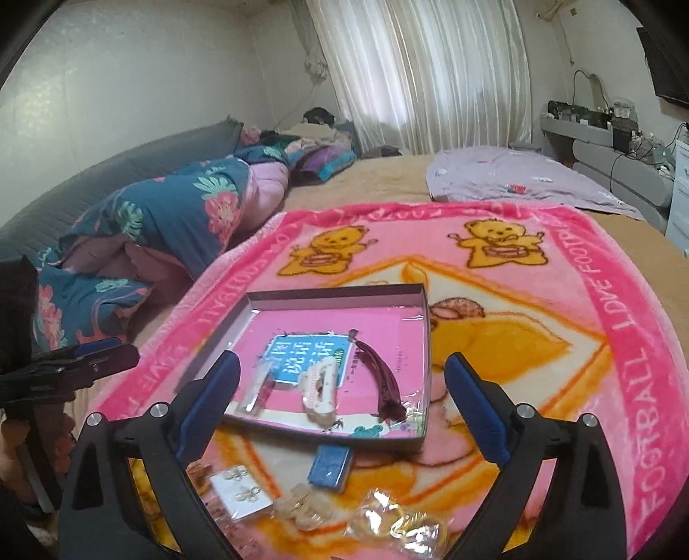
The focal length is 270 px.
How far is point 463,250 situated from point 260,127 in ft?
8.505

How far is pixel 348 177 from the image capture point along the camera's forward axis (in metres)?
1.231

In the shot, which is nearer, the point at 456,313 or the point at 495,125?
the point at 456,313

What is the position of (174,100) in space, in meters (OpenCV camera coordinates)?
(-1.279, -1.396, 1.350)

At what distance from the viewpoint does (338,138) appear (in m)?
2.091

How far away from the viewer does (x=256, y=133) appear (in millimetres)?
1847

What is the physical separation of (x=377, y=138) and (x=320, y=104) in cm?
72.7

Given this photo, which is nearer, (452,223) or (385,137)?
(452,223)

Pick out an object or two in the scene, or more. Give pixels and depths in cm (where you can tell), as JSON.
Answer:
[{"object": "blue case", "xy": [330, 467], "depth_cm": 18.9}, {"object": "gold-wrapped packet", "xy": [398, 523]}]

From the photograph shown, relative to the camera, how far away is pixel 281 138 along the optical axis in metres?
1.928

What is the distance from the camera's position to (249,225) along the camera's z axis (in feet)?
2.640

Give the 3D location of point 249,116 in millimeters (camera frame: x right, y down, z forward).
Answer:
(-915, -1640, 2122)

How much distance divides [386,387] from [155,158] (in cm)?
173.2

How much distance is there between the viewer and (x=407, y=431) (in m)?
0.223

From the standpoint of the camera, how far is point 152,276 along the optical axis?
0.577 m

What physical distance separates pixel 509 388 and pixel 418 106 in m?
2.637

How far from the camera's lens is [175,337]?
17.74 inches
